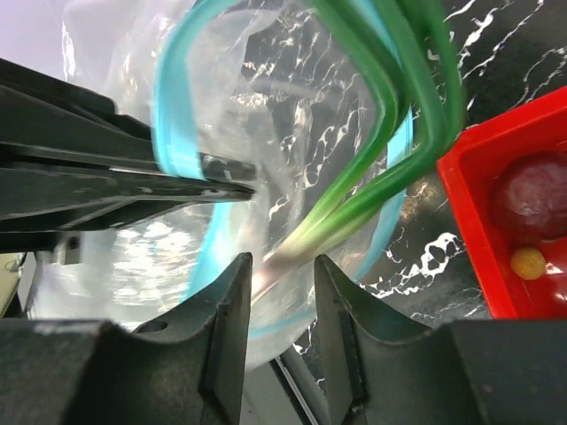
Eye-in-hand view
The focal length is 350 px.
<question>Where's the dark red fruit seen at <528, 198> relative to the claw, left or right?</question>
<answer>Right.</answer>
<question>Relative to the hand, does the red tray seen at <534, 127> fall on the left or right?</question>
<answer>Right.</answer>
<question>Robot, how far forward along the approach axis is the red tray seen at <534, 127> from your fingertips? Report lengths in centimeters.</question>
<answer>9.5 centimeters.</answer>
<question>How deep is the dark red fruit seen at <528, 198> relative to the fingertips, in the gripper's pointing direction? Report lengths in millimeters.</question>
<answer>68 millimeters.</answer>
